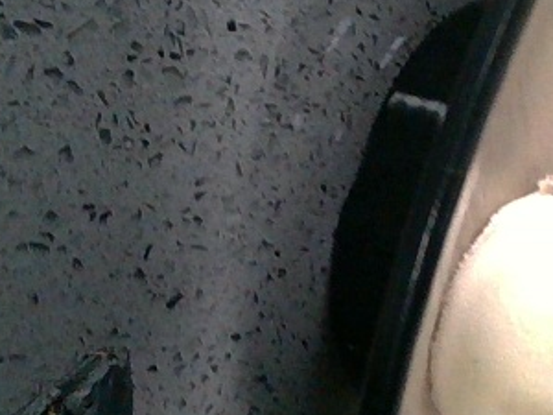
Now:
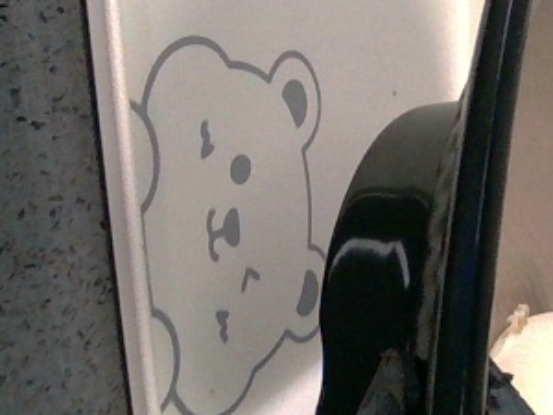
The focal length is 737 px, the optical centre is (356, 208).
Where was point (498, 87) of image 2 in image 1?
on the gripper
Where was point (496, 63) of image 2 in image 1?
on the gripper
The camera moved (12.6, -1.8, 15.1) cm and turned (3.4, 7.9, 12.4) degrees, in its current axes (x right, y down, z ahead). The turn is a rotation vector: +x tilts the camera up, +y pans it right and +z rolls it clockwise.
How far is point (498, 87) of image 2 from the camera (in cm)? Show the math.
Same point in image 1: it moves with the camera, so can't triangulate
Estimated depth: about 7.9 cm
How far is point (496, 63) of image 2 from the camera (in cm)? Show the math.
Same point in image 1: it moves with the camera, so can't triangulate
Estimated depth: about 8.0 cm
